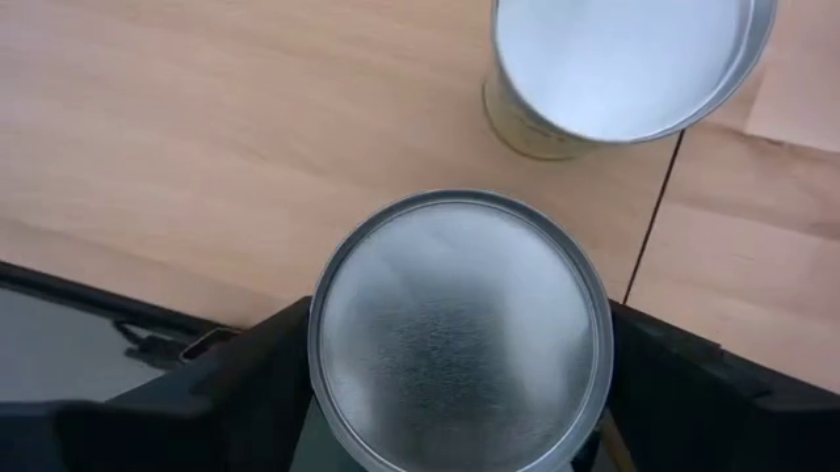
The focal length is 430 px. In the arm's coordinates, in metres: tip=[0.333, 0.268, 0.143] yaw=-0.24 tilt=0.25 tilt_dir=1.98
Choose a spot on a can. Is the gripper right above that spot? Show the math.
Can: pixel (462, 325)
Spot straight below the gripper: (458, 312)
Error right in the picture ~ 0.001 m
Error up in the picture ~ 0.000 m
Picture right, in the arm's axes = (cos(yaw), sin(yaw)) = (cos(-0.24), sin(-0.24)) = (0.971, -0.238)
Picture up, in the arm's axes = (-sin(yaw), cos(yaw)) = (0.238, 0.971)
Move = error right * picture right + error up * picture up = 0.001 * (0.971, -0.238) + 0.000 * (0.238, 0.971) = (0.001, 0.000) m
Goal = tip + move = (0.333, 0.268) + (0.001, 0.000) = (0.334, 0.268) m
Distance to move = sqrt(0.001**2 + 0.000**2) = 0.001 m
Lined up (within 0.02 m)? 0.001 < 0.02, so yes
